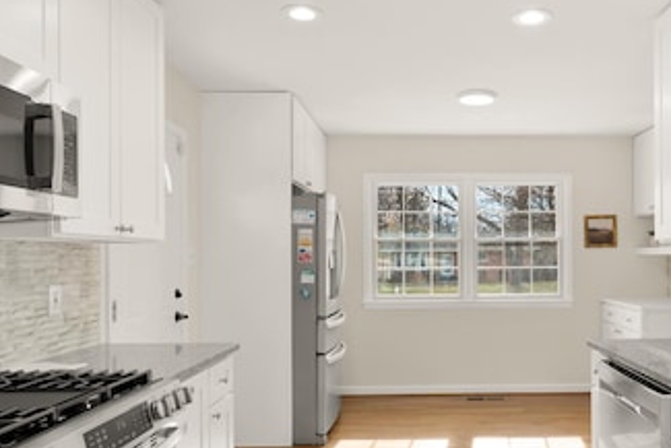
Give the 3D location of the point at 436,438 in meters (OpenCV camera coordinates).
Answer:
(0.71, 1.51, 4.56)

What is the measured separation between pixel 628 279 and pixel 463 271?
1.56m

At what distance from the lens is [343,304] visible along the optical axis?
612 cm

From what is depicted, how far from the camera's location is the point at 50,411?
1.62 m

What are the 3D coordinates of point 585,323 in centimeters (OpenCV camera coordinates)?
(232, 92, 593)

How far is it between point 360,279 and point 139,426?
14.3ft

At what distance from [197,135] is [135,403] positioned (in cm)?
296

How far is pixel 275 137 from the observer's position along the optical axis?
4674mm

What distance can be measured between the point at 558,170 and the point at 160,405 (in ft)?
16.0

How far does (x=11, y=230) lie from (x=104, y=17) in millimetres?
878

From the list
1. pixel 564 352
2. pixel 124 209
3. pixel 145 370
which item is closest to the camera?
pixel 145 370

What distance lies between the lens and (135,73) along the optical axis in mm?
2860

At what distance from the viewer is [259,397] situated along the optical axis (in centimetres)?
457

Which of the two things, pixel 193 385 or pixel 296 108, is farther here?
pixel 296 108

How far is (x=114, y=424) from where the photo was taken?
177cm

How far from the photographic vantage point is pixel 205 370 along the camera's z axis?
8.68 ft

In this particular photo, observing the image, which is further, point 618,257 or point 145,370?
point 618,257

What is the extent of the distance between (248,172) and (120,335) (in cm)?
162

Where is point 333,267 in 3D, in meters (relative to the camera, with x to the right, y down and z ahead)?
(0.00, 0.32, 4.83)

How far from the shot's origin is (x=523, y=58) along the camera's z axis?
378cm

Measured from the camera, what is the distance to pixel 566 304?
5959 mm

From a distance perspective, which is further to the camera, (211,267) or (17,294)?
(211,267)

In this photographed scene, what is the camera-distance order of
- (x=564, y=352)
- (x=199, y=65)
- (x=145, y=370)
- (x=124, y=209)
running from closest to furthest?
(x=145, y=370)
(x=124, y=209)
(x=199, y=65)
(x=564, y=352)
